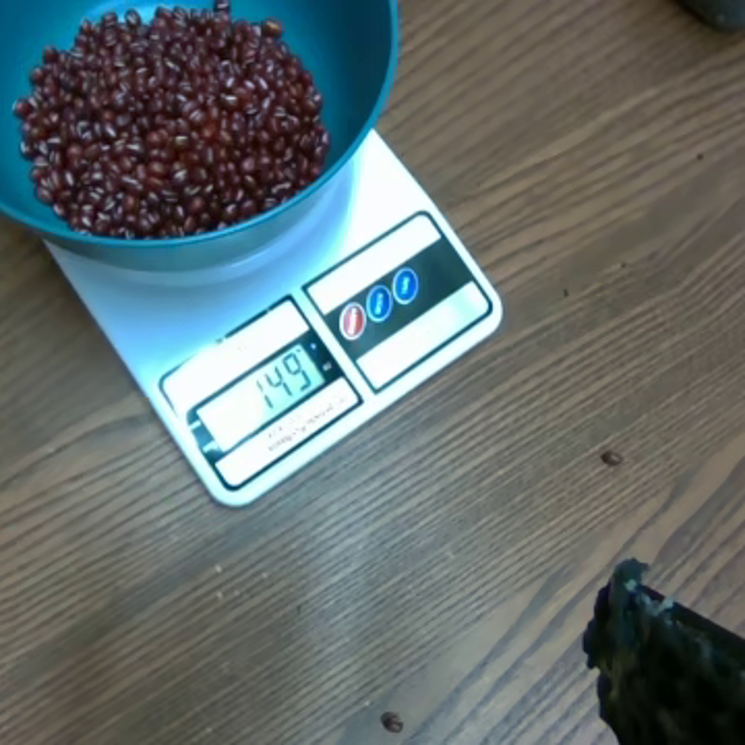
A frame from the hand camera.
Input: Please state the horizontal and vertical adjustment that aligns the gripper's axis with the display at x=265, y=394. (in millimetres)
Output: Left by 7mm and down by 59mm.
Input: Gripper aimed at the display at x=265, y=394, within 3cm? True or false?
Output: False.
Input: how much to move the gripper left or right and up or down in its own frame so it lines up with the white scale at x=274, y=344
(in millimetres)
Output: Left by 4mm and down by 41mm.
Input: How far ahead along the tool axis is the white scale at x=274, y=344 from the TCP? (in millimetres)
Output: ~189mm.
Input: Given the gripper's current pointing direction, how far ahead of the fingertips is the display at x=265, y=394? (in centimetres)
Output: ~18cm.
